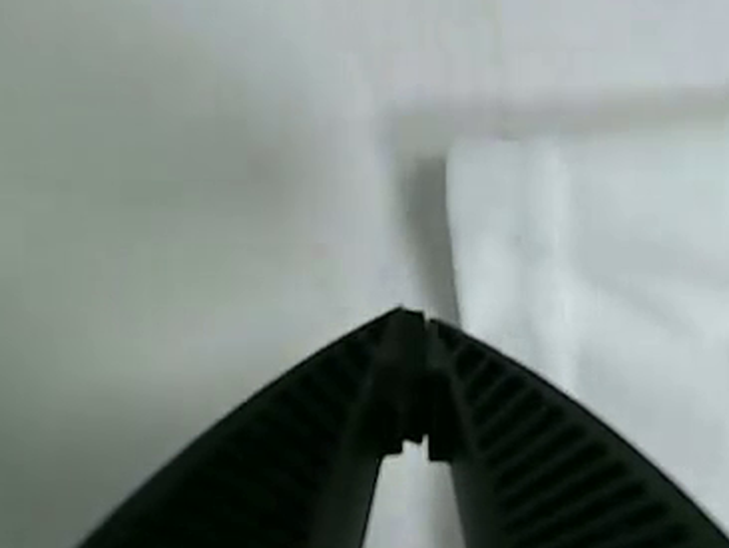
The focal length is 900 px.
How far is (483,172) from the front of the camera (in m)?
0.156

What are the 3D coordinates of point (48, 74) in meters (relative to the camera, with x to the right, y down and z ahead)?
(-0.053, -0.034, 0.156)

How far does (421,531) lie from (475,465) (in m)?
0.080

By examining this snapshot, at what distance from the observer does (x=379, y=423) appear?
0.118 m

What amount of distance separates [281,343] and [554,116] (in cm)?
6.6

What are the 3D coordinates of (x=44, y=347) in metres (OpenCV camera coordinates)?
(-0.059, 0.013, 0.178)

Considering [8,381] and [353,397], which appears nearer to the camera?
[353,397]

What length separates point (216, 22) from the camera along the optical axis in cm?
15.1

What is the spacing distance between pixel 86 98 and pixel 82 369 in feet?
0.173

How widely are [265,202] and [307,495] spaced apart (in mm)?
77

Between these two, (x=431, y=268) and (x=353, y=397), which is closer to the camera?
(x=353, y=397)

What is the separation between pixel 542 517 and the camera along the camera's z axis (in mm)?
93

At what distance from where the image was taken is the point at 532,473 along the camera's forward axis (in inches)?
3.89

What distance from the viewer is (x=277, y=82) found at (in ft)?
0.507

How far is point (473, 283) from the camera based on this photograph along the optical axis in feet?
0.531

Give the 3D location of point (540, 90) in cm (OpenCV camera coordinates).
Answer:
(3.0, -3.1, 15.0)

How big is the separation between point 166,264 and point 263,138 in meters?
0.030

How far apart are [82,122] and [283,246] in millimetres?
40

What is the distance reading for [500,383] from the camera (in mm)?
113

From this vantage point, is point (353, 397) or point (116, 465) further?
point (116, 465)

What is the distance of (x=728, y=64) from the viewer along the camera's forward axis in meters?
0.147
